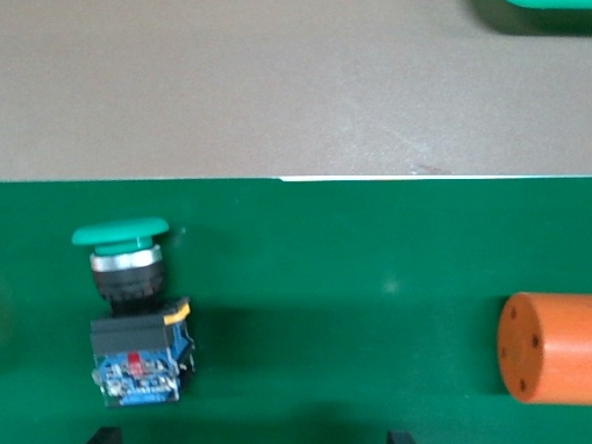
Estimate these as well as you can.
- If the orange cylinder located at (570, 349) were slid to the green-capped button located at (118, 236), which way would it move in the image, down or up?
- up
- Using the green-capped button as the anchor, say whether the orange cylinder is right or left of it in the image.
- right
